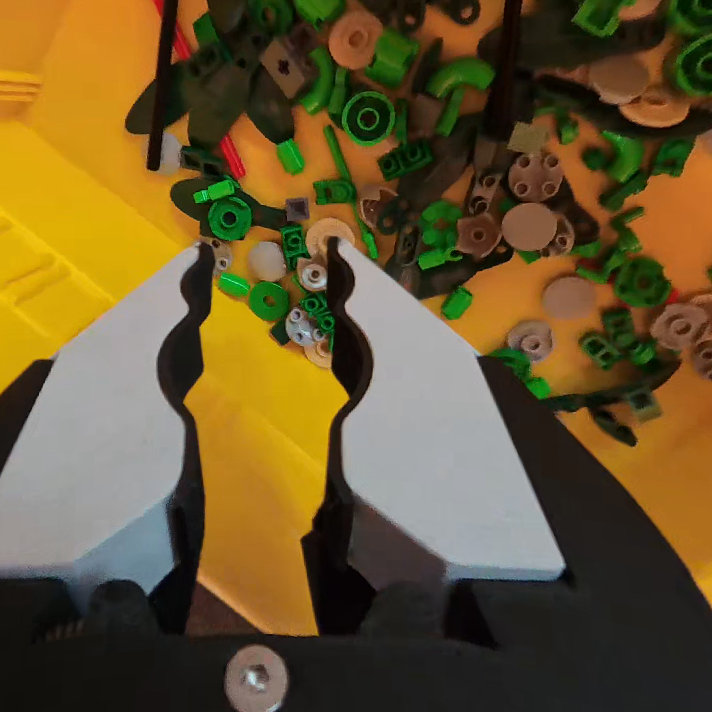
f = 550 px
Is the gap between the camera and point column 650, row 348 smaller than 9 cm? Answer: nope
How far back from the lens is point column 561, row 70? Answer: In camera coordinates, point column 561, row 70 has a depth of 16.1 cm.
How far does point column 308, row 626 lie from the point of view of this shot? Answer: The depth at point column 308, row 626 is 14.7 cm.
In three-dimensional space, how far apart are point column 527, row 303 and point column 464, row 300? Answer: The straight-line distance between point column 527, row 303 and point column 464, row 300 is 2.3 cm.
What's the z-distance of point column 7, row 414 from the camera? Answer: The picture puts point column 7, row 414 at a depth of 7.8 cm.
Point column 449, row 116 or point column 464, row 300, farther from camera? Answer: For point column 449, row 116 versus point column 464, row 300, the deeper object is point column 464, row 300.
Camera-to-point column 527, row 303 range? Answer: The picture puts point column 527, row 303 at a depth of 20.0 cm.
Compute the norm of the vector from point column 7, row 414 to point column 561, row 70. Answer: The distance of point column 7, row 414 from point column 561, row 70 is about 16.6 cm.
